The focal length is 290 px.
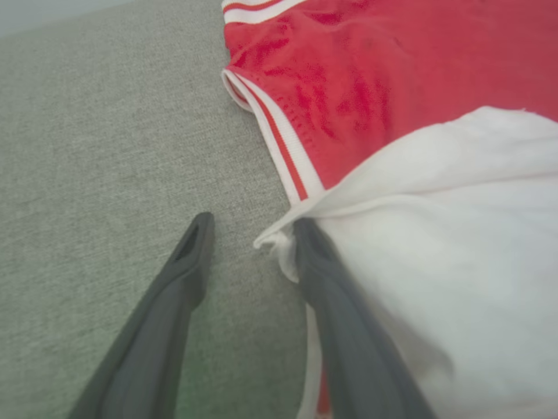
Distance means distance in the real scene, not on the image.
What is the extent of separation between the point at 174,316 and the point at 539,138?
15.2 cm

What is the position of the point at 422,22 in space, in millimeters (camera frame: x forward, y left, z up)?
(166, -85, 111)

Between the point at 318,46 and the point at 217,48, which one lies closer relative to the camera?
the point at 318,46

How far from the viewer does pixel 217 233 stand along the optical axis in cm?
11.2

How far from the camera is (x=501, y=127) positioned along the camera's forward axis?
123 millimetres

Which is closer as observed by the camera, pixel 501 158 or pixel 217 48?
pixel 501 158

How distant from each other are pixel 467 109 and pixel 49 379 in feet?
0.656

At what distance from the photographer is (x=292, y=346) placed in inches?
3.74

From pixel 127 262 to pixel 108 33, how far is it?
19.1cm

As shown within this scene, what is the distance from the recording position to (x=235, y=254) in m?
0.108

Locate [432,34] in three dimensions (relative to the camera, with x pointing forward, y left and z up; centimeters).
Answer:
(16.1, -8.8, 10.1)

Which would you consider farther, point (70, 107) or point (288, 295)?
point (70, 107)

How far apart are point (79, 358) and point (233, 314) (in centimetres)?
5.4

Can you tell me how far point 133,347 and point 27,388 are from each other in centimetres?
6.5

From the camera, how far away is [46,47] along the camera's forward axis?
0.196 metres

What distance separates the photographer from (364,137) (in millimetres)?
125

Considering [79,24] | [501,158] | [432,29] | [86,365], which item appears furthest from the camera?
[79,24]

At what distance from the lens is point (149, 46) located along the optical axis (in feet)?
0.595

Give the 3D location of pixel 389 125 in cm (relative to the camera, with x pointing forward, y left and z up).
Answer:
(12.6, -4.9, 3.7)

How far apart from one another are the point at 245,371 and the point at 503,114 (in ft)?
0.490

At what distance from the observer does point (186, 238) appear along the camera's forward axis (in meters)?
0.093

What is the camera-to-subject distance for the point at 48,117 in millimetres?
149

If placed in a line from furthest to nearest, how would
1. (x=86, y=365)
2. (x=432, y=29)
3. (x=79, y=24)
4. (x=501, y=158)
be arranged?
(x=79, y=24), (x=432, y=29), (x=501, y=158), (x=86, y=365)
